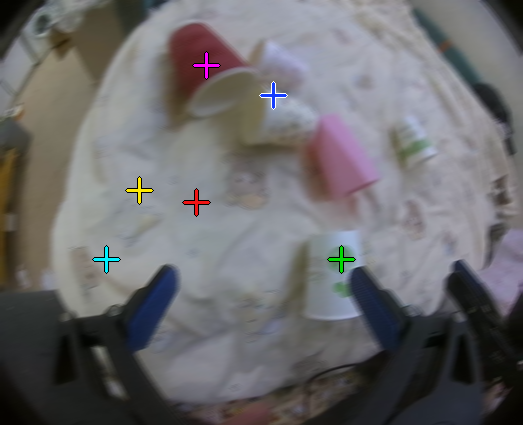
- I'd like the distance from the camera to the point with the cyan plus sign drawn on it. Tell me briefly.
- Maybe 0.145 m.
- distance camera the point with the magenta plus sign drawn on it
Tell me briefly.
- 0.161 m or so.
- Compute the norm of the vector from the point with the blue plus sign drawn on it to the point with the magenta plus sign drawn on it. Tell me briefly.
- Roughly 0.077 m in a straight line.
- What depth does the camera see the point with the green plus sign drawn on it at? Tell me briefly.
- About 0.168 m.
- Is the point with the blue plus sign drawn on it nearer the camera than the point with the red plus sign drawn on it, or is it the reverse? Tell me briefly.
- The point with the blue plus sign drawn on it, it seems.
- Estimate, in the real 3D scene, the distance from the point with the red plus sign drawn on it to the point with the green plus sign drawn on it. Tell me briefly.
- About 0.155 m, straight-line.
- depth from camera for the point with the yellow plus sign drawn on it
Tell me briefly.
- It's about 0.183 m away.
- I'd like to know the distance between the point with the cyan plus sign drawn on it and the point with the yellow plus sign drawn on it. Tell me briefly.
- It comes to 0.080 m.
